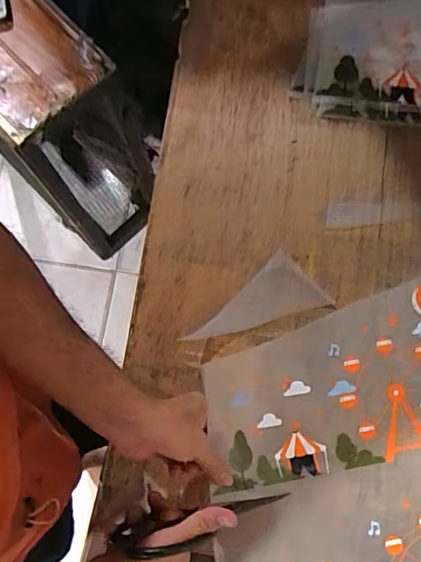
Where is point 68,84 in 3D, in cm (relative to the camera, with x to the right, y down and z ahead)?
(-25.1, -34.0, 97.0)

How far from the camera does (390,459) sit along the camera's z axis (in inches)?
20.90

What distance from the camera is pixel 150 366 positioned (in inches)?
23.46

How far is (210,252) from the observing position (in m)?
0.64

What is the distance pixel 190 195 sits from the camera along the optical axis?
669 mm

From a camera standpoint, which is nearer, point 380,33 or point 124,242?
point 380,33

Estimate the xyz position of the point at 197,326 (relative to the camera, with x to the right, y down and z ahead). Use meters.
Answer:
(-0.015, 0.060, 0.602)

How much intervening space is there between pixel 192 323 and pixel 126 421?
201 millimetres

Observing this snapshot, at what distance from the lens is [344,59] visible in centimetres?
71.9

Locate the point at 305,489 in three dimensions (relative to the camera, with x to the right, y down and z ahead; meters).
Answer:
(0.107, 0.238, 0.517)

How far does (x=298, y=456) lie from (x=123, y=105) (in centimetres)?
78.1

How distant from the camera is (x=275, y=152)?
0.68 metres

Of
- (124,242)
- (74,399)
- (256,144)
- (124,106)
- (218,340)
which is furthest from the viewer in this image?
(124,242)

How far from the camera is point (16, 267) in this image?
1.315 feet

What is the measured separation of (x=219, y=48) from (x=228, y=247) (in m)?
0.30

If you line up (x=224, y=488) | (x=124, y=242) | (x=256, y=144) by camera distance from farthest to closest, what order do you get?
(x=124, y=242) → (x=256, y=144) → (x=224, y=488)

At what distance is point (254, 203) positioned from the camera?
66.4 centimetres

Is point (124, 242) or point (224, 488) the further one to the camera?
point (124, 242)

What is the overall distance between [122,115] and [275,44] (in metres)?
0.42

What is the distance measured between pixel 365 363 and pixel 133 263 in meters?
1.01

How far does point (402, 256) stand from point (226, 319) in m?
0.24

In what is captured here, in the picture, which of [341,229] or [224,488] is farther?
[341,229]

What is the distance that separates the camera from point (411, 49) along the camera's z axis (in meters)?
0.71
